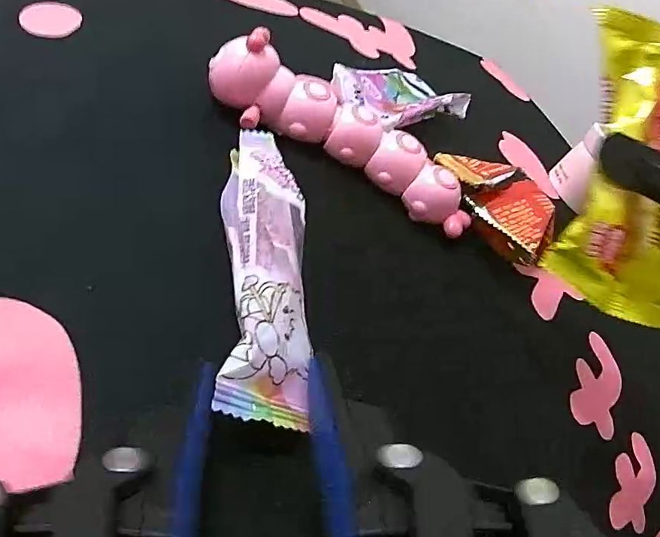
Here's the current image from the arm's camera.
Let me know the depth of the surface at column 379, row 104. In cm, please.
27.5 centimeters
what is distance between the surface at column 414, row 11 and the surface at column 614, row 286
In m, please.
1.402 meters
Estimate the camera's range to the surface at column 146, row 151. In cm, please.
17.3 centimeters
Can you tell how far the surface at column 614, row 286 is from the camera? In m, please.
0.168 meters
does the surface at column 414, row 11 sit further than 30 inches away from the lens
yes
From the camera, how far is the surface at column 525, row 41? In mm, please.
925 millimeters
